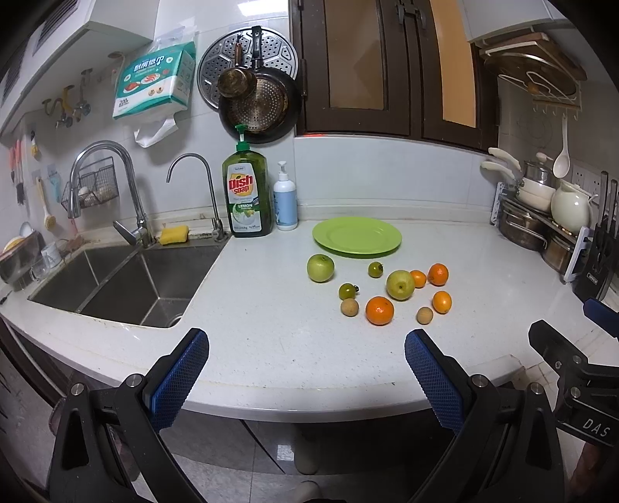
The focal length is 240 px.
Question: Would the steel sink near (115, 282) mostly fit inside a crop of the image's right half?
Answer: no

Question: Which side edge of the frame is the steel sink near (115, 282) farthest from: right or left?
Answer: right

